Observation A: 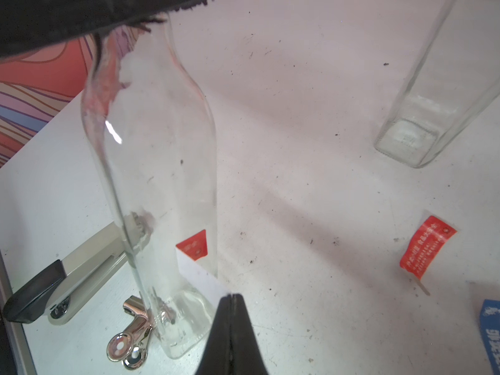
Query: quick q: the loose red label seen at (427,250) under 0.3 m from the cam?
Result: Yes.
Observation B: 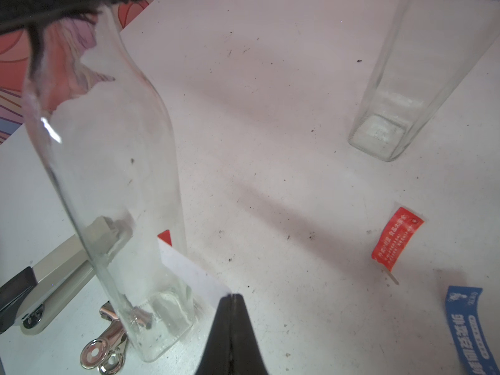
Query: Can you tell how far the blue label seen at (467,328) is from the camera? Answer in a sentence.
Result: In this image, the depth of the blue label seen at (467,328) is roughly 0.178 m.
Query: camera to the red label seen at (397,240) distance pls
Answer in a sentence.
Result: The camera sees the red label seen at (397,240) at a depth of 0.209 m.
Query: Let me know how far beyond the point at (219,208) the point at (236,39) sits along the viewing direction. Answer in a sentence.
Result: The depth offset of the point at (236,39) relative to the point at (219,208) is 0.128 m.
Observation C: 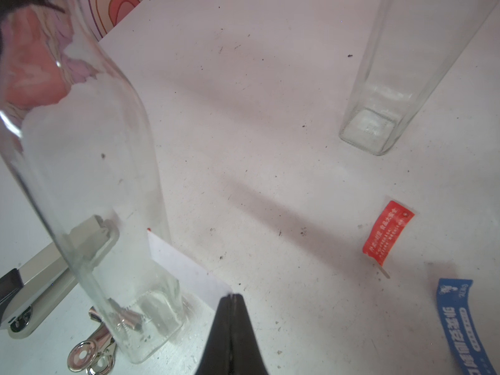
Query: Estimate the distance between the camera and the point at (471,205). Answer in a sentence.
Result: The point at (471,205) is at a depth of 0.210 m.
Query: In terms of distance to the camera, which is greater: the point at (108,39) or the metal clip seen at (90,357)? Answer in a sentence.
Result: Of the point at (108,39) and the metal clip seen at (90,357), the one sitting further away is the point at (108,39).
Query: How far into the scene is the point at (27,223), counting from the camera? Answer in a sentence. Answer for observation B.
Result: From the look of it, the point at (27,223) is 0.294 m from the camera.
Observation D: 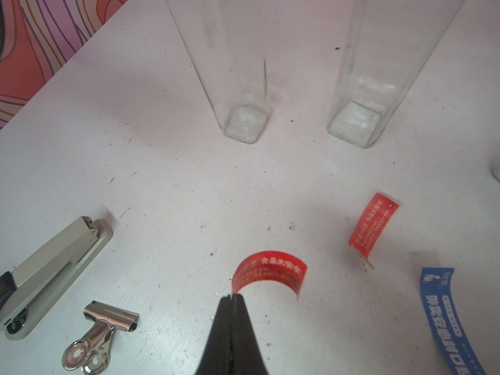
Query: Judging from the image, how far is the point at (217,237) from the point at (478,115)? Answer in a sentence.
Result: The point at (478,115) lies at a distance from the point at (217,237) of about 0.296 m.
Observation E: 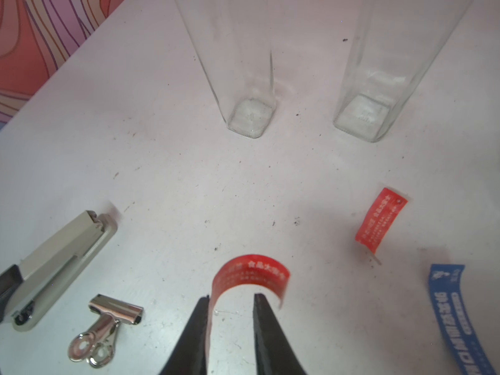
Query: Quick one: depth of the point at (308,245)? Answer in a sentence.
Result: The point at (308,245) appears at a camera distance of 0.211 m.
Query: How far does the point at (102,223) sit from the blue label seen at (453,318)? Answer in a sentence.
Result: Taking depth into account, the blue label seen at (453,318) and the point at (102,223) are 0.353 m apart.
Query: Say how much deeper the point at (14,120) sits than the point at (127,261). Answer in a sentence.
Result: The difference in camera distance, the point at (14,120) minus the point at (127,261), is 0.151 m.
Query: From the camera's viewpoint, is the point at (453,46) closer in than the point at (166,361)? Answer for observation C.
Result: Yes.
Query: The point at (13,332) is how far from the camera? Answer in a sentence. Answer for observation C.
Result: The distance between the lens and the point at (13,332) is 0.215 m.
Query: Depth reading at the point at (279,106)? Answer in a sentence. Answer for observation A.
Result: From the look of it, the point at (279,106) is 0.314 m from the camera.
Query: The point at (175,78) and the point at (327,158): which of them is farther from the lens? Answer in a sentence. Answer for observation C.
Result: Between the point at (175,78) and the point at (327,158), the greater distance from the camera belongs to the point at (175,78).
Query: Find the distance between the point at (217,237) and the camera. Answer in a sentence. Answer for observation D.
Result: The camera is separated from the point at (217,237) by 0.232 m.
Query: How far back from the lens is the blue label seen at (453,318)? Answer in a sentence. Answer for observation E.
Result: The scene depth at the blue label seen at (453,318) is 0.173 m.
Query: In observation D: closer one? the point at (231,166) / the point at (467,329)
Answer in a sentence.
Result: Between the point at (231,166) and the point at (467,329), the one more in the foreground is the point at (467,329).
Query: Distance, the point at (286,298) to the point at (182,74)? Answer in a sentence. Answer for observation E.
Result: The segment joining the point at (286,298) and the point at (182,74) has a length of 0.338 m.
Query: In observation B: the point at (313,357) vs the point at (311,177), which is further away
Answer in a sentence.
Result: Of the point at (313,357) and the point at (311,177), the one with the larger depth is the point at (311,177).
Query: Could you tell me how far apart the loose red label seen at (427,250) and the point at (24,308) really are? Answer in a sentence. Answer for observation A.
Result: A straight line from the loose red label seen at (427,250) to the point at (24,308) would be 0.394 m long.
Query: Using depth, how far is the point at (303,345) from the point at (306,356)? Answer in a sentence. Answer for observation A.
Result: From the point at (303,345) to the point at (306,356) it is 0.008 m.
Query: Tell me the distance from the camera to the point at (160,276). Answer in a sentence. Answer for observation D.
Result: The point at (160,276) lies at roughly 0.225 m from the camera.
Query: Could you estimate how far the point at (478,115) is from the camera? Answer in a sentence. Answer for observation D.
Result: The point at (478,115) appears at a camera distance of 0.237 m.
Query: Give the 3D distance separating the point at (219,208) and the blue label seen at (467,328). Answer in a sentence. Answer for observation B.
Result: Measured in 3D, the distance from the point at (219,208) to the blue label seen at (467,328) is 0.233 m.
